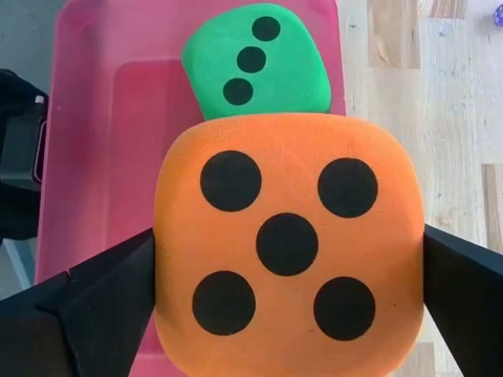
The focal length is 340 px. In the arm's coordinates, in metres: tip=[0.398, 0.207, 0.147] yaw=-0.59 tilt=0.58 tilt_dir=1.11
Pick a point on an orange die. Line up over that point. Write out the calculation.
Orange die: pixel (285, 274)
Going straight down, the gripper lands at: (294, 245)
Gap right in the image ~ -0.002 m
Gap up in the image ~ -0.009 m
Image right, in the arm's axes = (cos(yaw), sin(yaw)) = (cos(-0.59), sin(-0.59)) = (0.831, -0.556)
Image up, in the arm's axes = (-sin(yaw), cos(yaw)) = (0.556, 0.831)
Move = gap right * image right + gap up * image up = -0.002 * (0.831, -0.556) + (-0.009) * (0.556, 0.831) = (-0.007, -0.006) m
Goal = tip + move = (0.398, 0.207) + (-0.007, -0.006) = (0.391, 0.201) m
Length of the move = sqrt((-0.007)**2 + (-0.006)**2) = 0.009 m
Lined up before moving (within 0.02 m)? 0.009 < 0.02, so yes
